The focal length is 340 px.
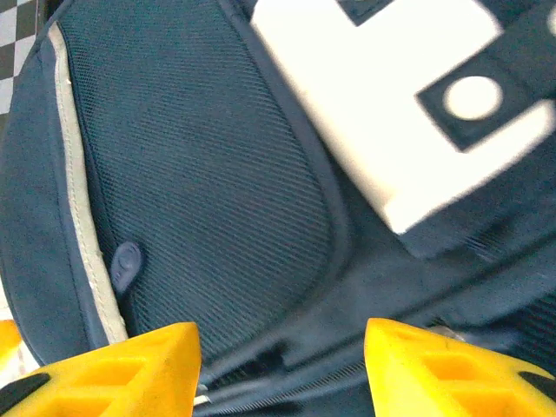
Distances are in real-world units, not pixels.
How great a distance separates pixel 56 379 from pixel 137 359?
1.4 cm

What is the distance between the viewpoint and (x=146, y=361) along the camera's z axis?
69mm

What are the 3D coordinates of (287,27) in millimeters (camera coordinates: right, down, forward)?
(3, -72, 133)

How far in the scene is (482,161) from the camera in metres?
0.099

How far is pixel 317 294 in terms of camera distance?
11.3 centimetres

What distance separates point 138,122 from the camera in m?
0.162

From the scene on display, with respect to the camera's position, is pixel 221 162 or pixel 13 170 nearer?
pixel 221 162

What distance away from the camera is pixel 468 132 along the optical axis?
0.101 metres

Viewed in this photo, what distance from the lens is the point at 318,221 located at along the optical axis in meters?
0.114

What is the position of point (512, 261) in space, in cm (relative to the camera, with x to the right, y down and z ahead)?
(6.9, 1.5, 9.9)

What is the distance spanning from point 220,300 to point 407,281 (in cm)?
6.6

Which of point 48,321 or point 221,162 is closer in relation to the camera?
point 221,162

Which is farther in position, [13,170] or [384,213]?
[13,170]

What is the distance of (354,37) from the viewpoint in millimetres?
121

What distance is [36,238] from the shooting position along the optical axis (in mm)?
171

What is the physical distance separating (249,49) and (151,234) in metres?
0.087

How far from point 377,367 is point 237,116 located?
0.330 ft
